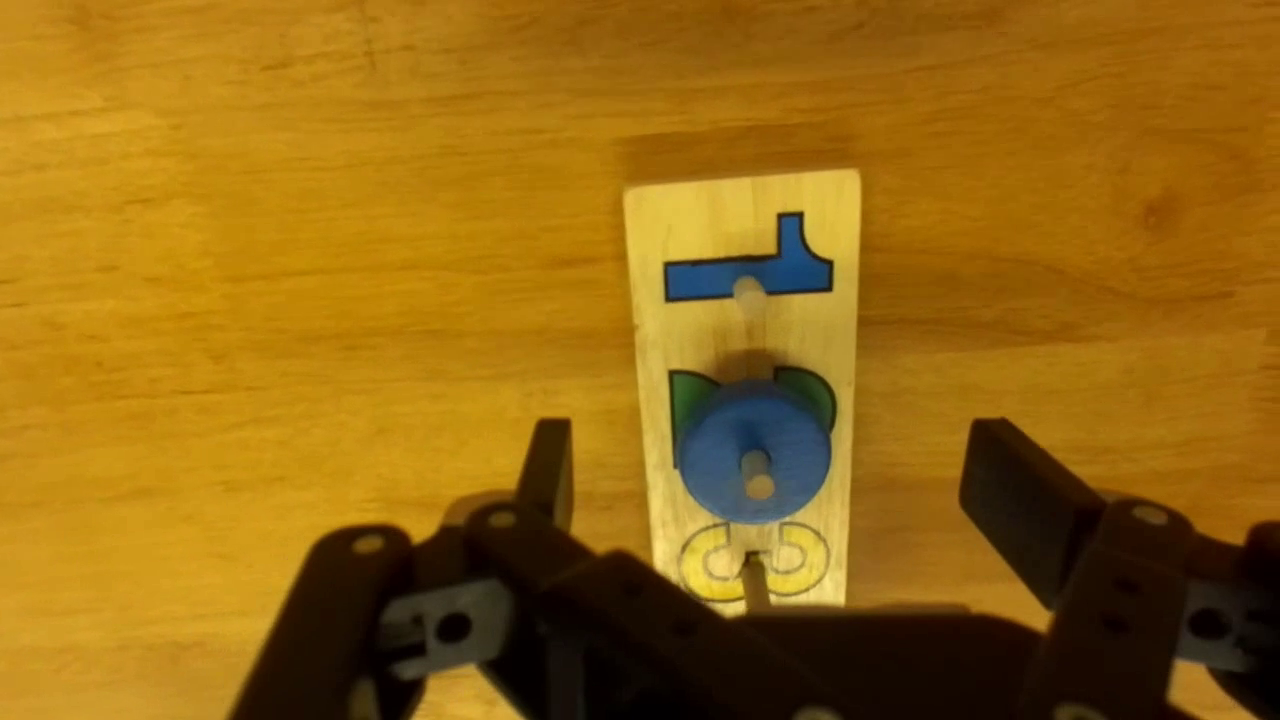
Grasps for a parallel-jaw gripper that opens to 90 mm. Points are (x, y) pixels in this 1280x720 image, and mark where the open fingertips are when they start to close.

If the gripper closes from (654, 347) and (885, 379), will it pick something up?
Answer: No

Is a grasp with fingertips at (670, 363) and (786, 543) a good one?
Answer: Yes

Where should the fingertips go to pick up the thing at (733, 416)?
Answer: [[639, 469], [869, 425]]

